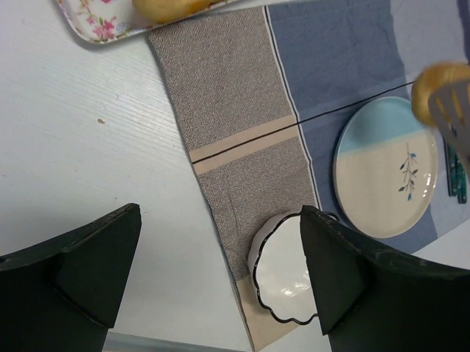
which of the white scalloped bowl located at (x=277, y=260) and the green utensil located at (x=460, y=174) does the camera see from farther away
The green utensil
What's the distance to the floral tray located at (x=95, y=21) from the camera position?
Roughly 27.8 centimetres
